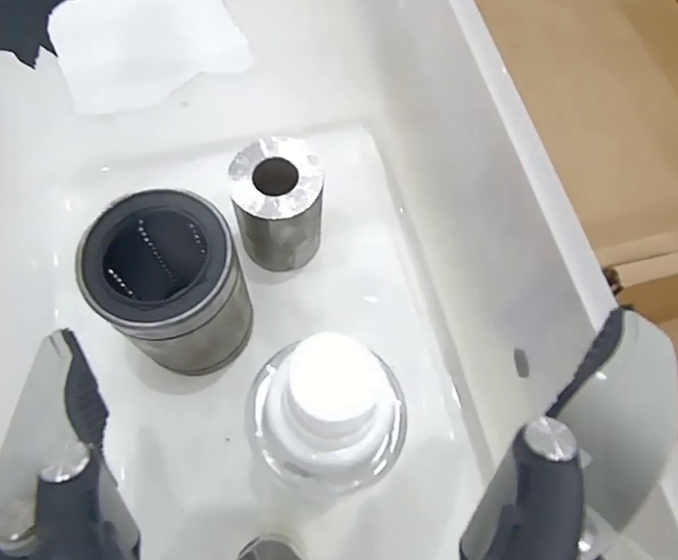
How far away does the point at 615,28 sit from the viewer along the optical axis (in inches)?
11.91

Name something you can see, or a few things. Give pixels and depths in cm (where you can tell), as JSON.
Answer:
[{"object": "grey steel bushing", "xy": [275, 202], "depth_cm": 19.0}, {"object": "white label", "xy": [150, 45], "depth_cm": 19.8}, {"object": "black-bored linear bearing", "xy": [167, 293]}, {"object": "clear plastic bin", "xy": [498, 123]}]

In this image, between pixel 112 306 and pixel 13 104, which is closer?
pixel 112 306

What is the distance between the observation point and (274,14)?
20.1 cm

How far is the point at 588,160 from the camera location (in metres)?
0.26

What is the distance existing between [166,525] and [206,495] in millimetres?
19

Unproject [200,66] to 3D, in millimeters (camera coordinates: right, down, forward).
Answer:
(-61, -92, 213)

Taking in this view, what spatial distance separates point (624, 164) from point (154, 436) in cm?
27.1

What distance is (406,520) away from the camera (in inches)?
7.66

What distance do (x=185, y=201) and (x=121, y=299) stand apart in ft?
0.13

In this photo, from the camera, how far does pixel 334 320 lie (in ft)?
0.74

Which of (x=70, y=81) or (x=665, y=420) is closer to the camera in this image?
(x=665, y=420)

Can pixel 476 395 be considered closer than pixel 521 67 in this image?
Yes

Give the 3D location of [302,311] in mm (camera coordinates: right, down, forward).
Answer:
(-18, 15, 227)

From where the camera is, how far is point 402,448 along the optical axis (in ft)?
0.66

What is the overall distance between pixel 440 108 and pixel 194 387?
0.15 metres

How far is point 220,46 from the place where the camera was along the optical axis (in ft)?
0.68

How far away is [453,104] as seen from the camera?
0.18 m
